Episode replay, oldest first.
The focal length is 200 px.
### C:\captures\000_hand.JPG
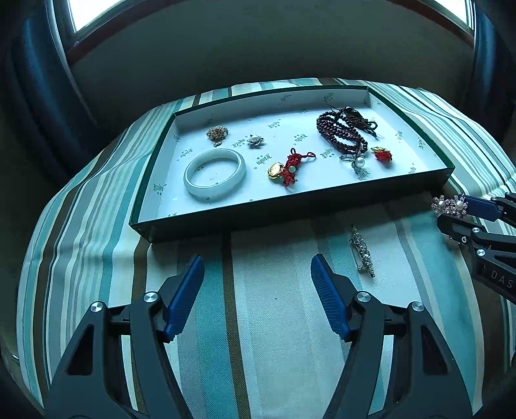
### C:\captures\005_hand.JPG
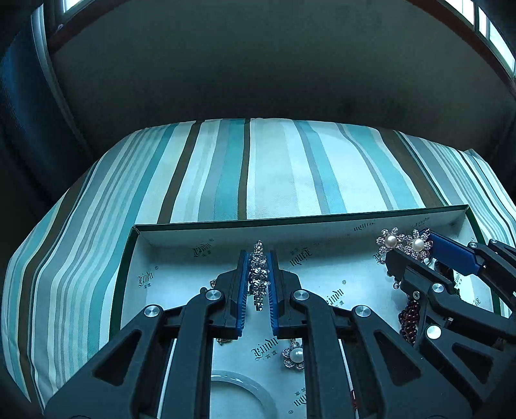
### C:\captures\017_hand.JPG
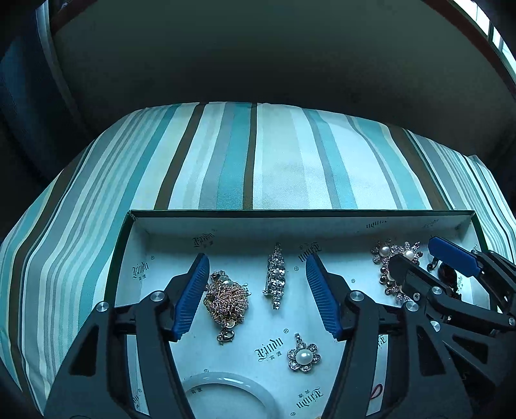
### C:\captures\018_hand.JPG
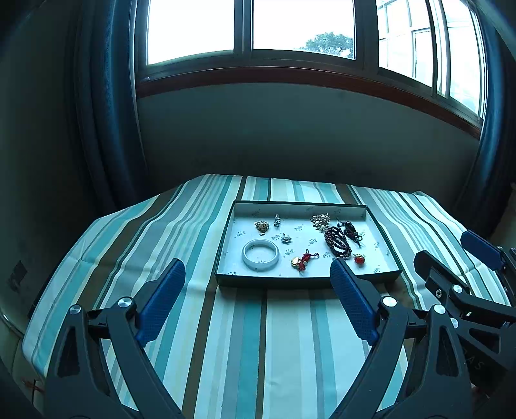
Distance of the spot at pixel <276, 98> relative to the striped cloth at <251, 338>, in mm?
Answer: approx. 788 mm
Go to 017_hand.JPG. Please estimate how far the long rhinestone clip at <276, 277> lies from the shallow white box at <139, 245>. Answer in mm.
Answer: approx. 100 mm
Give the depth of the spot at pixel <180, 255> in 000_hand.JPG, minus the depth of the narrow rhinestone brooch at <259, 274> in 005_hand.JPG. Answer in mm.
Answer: 46 mm
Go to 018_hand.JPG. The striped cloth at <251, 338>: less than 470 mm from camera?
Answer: yes
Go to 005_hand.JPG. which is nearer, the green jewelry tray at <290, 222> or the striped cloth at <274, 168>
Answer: the green jewelry tray
